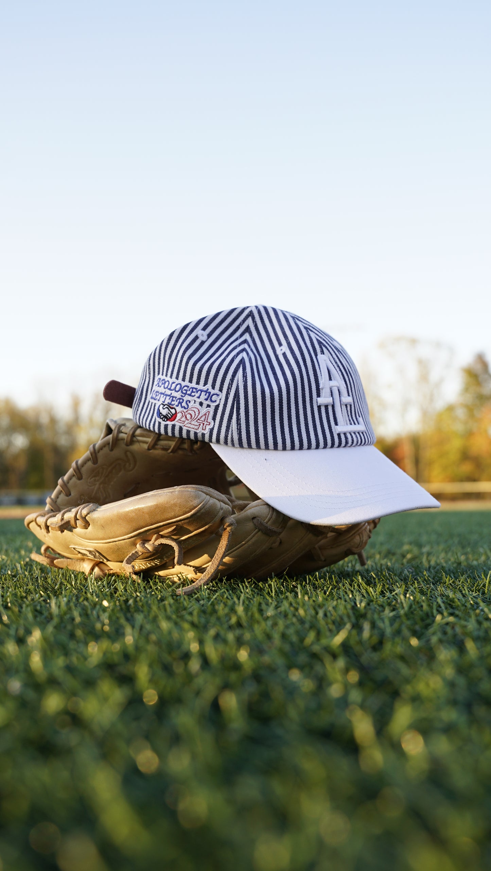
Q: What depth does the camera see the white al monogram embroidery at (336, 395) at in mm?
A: roughly 645 mm
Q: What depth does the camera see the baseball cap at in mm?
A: roughly 621 mm
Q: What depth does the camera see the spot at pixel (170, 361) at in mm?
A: roughly 661 mm
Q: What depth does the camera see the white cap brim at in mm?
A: roughly 601 mm
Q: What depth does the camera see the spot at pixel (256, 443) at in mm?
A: roughly 617 mm
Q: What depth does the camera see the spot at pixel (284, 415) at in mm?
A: roughly 623 mm
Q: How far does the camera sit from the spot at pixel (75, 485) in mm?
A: roughly 759 mm
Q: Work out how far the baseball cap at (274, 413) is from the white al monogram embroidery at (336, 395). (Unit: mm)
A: roughly 58 mm
